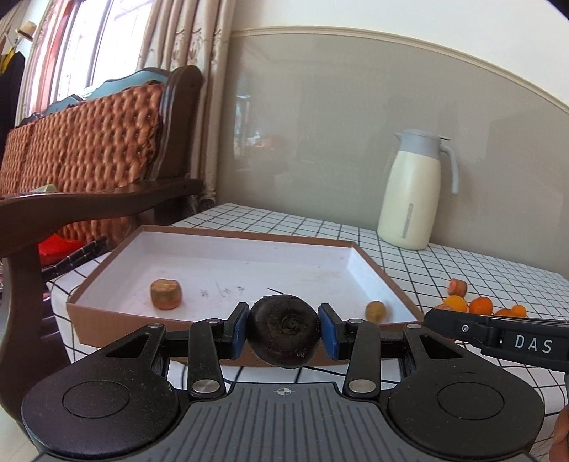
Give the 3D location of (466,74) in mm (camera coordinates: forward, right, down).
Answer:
(490, 503, -476)

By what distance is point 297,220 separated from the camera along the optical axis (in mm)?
666

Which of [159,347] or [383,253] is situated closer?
[159,347]

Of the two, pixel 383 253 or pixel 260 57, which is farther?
pixel 260 57

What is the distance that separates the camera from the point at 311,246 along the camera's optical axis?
0.399 meters

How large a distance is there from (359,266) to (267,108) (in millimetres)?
537

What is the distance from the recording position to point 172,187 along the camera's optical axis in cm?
57.3

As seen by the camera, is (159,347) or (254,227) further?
(254,227)

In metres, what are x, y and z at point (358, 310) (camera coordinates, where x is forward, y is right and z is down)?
(0.308, 0.090, 0.078)

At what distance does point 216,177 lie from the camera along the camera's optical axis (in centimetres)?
76.1

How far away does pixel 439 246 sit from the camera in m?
0.609

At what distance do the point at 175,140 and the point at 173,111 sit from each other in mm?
80

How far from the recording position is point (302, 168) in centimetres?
70.5

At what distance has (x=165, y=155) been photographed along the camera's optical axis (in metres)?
0.602

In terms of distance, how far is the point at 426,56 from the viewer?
20.10 inches

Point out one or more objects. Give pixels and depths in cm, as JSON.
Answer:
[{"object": "small yellowish fruit", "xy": [375, 310], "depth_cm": 27.3}, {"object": "white floor", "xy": [228, 263], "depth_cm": 38.0}, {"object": "dark round fruit", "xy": [283, 331], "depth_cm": 12.7}, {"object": "carrot chunk", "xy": [165, 293], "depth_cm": 25.2}, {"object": "cream thermos jug", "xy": [409, 192], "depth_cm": 52.3}]

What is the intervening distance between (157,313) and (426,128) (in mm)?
715

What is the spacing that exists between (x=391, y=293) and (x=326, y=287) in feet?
0.307
